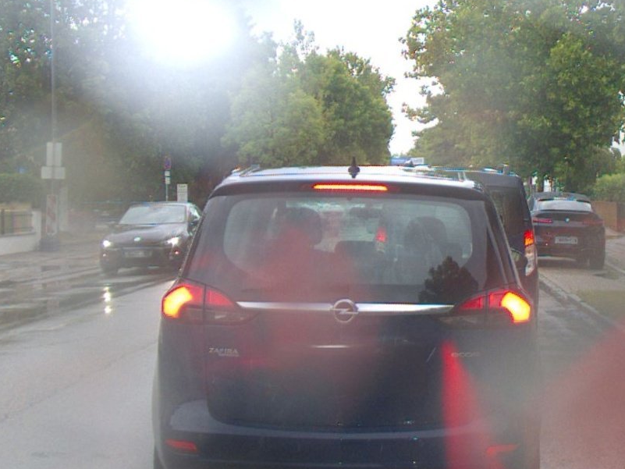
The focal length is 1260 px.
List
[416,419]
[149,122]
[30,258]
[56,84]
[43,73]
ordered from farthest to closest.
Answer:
[149,122], [43,73], [56,84], [30,258], [416,419]

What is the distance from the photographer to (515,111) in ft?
129

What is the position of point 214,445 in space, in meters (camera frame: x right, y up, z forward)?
(-0.40, -0.84, 5.38)

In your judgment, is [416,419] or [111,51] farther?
[111,51]

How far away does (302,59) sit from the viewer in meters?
61.3

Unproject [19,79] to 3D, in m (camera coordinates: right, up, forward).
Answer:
(-9.44, 4.83, 42.25)

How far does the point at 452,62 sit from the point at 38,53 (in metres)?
13.3

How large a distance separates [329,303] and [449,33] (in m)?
38.5

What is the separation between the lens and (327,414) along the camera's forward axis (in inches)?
208

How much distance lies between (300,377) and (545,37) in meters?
38.9

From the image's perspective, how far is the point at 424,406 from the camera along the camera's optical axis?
5300 millimetres

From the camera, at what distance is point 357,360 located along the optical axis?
17.5ft

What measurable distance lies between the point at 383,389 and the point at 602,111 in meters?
35.0

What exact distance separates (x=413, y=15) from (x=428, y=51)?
6256 millimetres

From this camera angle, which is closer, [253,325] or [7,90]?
[253,325]

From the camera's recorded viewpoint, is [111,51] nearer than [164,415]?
No

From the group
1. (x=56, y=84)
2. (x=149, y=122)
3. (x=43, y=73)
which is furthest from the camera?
(x=149, y=122)

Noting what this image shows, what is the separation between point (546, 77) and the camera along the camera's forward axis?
126ft

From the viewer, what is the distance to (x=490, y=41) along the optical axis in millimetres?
40612

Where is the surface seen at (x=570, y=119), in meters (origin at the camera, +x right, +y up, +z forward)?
(8.20, 3.48, 39.50)

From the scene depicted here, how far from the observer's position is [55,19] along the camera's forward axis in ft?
141

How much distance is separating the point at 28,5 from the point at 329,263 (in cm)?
3871

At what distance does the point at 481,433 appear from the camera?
5.27m
